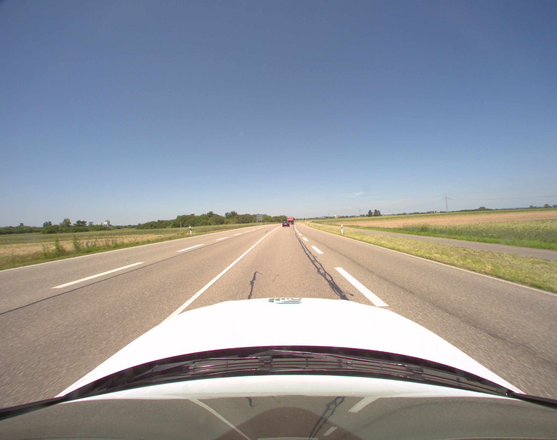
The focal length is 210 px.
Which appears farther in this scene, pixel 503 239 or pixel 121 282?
pixel 503 239

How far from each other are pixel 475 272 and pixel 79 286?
1042cm

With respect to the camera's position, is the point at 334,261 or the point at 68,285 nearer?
the point at 68,285

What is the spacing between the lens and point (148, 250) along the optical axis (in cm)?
1138

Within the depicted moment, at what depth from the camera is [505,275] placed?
5.43 m

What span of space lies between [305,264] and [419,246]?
27.5 ft

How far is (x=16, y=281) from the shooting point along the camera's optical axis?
553 cm

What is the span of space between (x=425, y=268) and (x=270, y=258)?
17.5 feet

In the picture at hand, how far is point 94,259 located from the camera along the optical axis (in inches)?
344

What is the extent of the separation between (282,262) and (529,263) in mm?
8343

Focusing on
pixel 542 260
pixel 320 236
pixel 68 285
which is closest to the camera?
pixel 68 285

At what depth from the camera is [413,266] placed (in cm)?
676

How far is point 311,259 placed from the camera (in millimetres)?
8057

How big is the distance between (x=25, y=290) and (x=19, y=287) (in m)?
0.47

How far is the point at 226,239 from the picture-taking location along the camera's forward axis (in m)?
17.2

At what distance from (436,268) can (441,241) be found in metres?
9.15

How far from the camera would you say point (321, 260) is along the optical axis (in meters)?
7.92

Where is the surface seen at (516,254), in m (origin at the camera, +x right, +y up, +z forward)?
(9.09, -1.38, 8.10)

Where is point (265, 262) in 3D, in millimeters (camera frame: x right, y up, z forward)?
(-627, -1583, 7746)

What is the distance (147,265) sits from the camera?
7.31 meters

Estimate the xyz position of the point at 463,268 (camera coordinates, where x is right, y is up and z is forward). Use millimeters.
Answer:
(5619, -1528, 6472)

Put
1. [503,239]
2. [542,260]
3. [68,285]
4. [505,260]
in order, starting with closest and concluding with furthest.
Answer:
[68,285] → [542,260] → [505,260] → [503,239]

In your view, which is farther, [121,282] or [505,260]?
[505,260]
